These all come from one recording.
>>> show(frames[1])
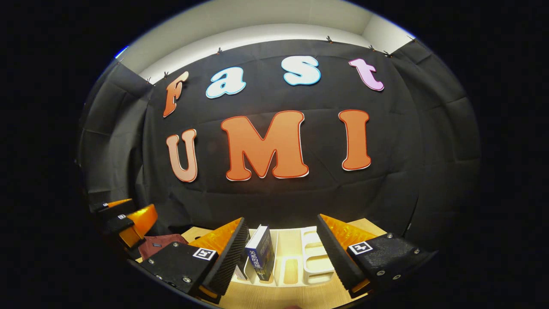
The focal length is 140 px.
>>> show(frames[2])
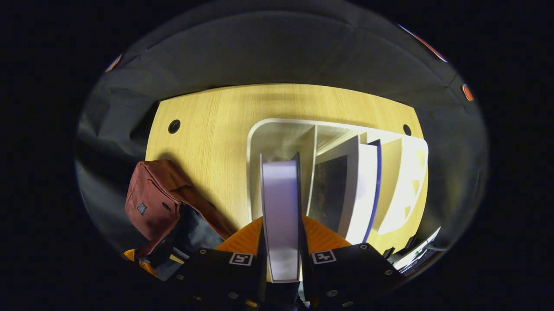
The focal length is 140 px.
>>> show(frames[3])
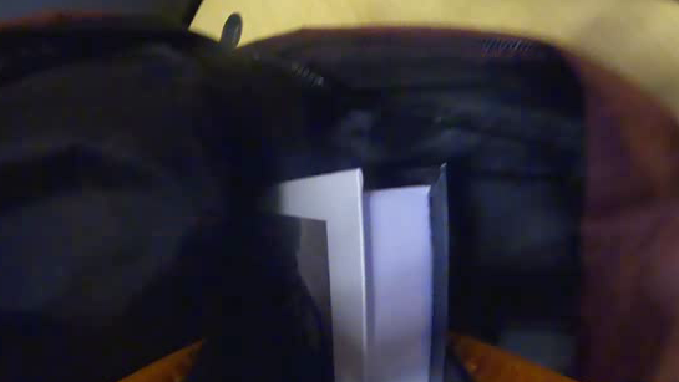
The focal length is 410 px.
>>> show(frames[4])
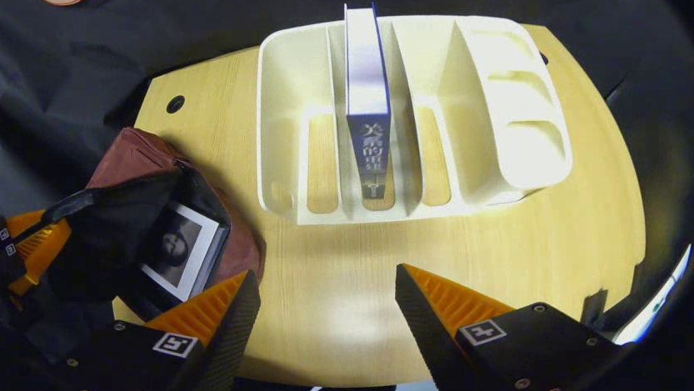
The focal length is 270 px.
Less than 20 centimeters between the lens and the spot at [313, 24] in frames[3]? No.
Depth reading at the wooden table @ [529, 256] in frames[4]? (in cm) 32.8 centimeters.
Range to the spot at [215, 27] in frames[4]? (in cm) 39.3 centimeters.
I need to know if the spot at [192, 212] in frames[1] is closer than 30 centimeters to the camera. No.
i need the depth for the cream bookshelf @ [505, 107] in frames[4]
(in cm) 23.5 centimeters.
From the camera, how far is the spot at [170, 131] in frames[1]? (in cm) 62.7 centimeters.
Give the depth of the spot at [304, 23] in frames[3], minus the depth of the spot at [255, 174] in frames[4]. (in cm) -10.5 centimeters.
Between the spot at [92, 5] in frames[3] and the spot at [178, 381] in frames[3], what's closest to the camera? The spot at [178, 381] in frames[3].
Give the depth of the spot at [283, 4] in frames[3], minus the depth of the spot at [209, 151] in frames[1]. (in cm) -25.4 centimeters.
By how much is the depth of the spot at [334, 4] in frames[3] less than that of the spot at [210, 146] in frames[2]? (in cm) 6.2 centimeters.
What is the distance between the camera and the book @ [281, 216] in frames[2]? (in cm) 11.2 centimeters.
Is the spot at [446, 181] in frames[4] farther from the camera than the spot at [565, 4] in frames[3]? Yes.
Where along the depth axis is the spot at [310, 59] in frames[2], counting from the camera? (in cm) 20.9 centimeters.
